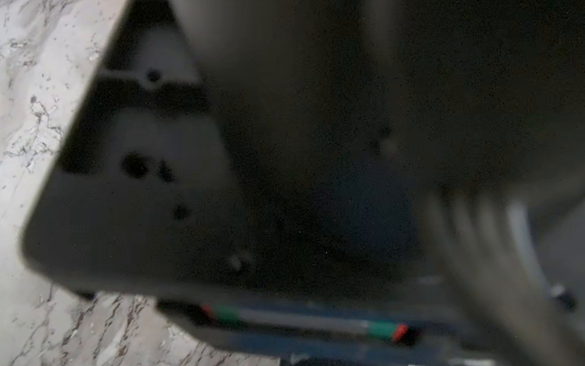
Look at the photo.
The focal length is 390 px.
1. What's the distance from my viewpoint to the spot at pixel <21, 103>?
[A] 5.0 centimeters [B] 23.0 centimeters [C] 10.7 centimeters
[B]
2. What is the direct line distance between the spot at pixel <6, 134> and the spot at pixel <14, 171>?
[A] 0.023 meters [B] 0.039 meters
[A]
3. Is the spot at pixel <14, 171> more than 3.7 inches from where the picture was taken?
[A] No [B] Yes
[B]
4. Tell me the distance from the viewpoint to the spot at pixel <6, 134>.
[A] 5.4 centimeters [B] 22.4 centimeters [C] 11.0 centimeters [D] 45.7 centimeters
[B]
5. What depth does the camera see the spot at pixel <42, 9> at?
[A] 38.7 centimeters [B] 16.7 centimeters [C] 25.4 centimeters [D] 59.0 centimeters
[C]
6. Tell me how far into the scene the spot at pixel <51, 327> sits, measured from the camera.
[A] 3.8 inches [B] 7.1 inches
[B]
